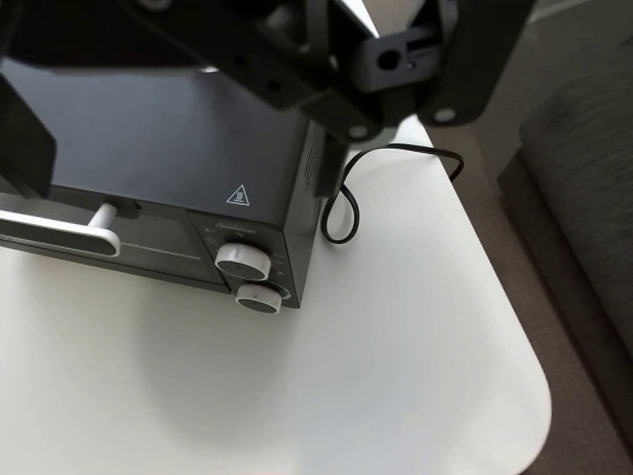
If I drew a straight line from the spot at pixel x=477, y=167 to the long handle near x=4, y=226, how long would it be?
50.3 inches
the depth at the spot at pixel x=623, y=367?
40.2 inches
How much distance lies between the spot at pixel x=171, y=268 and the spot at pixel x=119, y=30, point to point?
16.3 inches
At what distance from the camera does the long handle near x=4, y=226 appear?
13.3 inches
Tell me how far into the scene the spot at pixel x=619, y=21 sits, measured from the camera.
61.3 inches
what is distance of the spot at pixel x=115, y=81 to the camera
14.9 inches
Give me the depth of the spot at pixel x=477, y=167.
55.4 inches
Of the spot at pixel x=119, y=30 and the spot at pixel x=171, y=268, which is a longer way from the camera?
The spot at pixel x=171, y=268
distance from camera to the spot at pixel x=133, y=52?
3.5 inches
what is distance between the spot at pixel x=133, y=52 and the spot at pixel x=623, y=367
46.0 inches
